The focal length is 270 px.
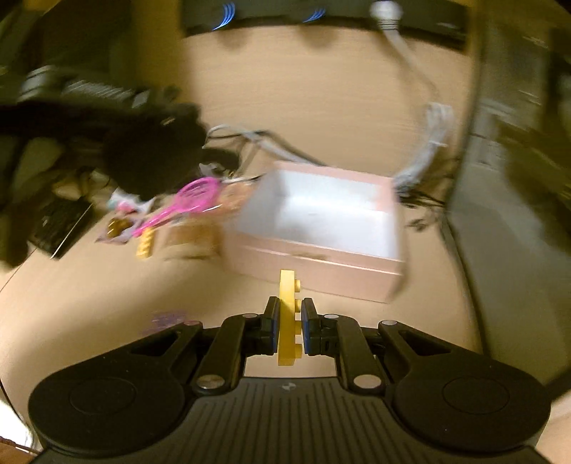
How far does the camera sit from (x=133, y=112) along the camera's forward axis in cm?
10.6

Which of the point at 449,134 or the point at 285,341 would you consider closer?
the point at 285,341

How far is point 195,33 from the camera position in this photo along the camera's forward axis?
35.2cm

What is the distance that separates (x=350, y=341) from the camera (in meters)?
0.076

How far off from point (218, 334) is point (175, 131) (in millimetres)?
116

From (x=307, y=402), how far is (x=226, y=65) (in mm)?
501

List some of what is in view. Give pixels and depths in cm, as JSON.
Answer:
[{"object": "pink strainer", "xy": [186, 201], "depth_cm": 39.9}, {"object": "open pink box", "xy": [323, 228], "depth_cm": 37.5}, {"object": "yellow brick", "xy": [288, 319], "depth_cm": 12.0}]

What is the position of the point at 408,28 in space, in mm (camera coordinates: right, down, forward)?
(184, -329, 280)

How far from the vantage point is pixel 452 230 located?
0.338 meters

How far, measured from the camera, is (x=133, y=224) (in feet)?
1.257

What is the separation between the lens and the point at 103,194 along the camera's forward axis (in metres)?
0.466

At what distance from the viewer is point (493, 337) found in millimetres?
189

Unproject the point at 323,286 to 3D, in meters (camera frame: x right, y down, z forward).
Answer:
(0.037, 0.050, 0.287)

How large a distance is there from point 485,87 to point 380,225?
269mm

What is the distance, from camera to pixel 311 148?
1.505 feet

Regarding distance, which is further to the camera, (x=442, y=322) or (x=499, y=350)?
(x=442, y=322)

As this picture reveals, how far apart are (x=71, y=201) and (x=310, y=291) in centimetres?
46.2
